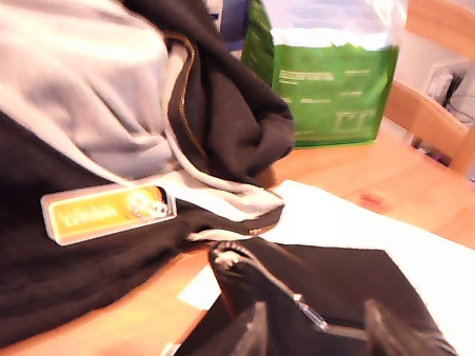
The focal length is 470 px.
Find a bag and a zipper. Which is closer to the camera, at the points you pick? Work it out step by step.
Bag: at (328, 13), depth ≈ 51.0 cm
Zipper: at (176, 36), depth ≈ 45.7 cm
Compare the depths: 45.7 < 51.0
Closer to the camera: zipper
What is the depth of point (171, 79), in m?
0.443
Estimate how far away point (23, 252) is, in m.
0.356
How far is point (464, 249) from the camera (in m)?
0.492
